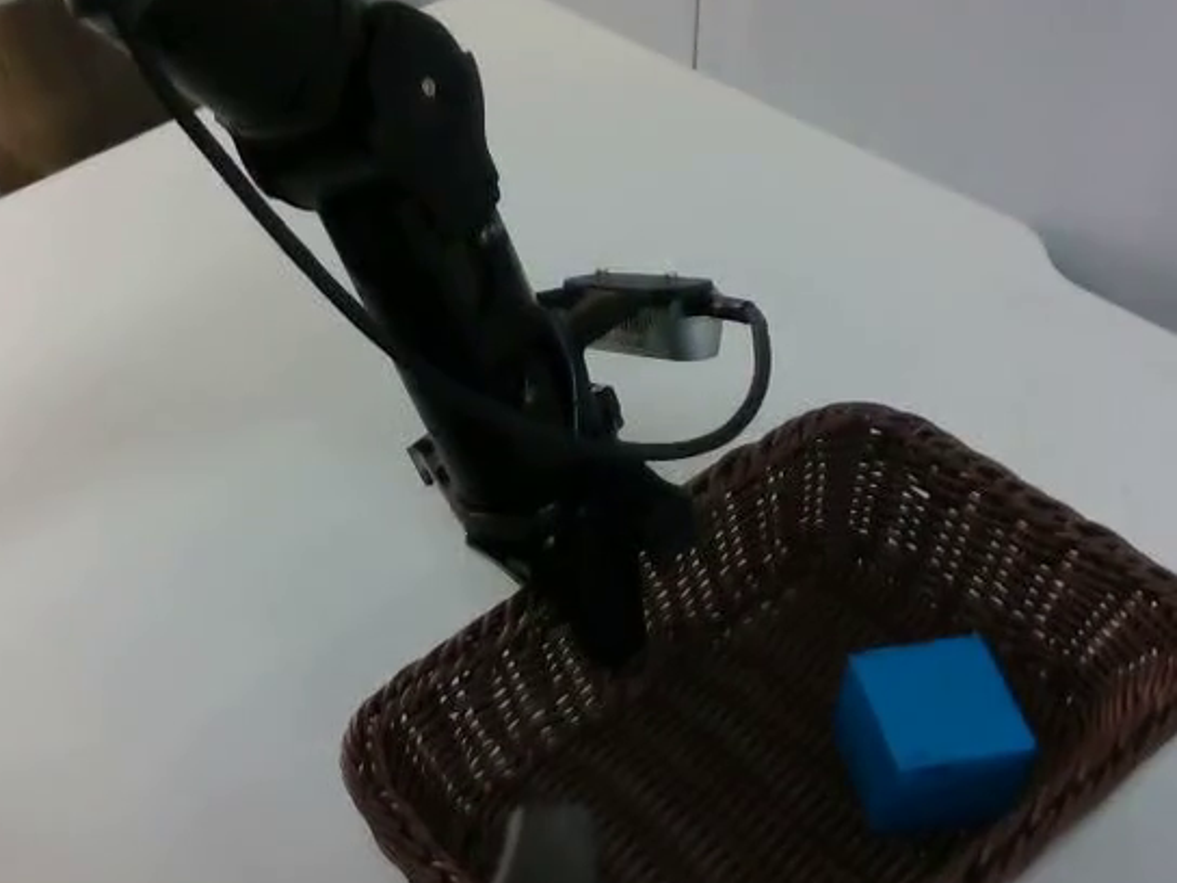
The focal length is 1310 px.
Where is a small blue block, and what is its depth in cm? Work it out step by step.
Pixel: (940, 747)
Edge pixels: (840, 750), (1026, 723)
Apparent size = √((1026 − 840)² + (750 − 723)²) = 188 px
Real size ≈ 7.1 cm
Distance = focal length × real size / apparent size = 1310 × 7.1 / 188 = 49.5 cm
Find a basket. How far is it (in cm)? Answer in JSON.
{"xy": [857, 531], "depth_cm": 59.6}
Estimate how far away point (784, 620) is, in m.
0.577
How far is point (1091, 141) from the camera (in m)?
0.713
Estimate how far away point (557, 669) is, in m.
0.527
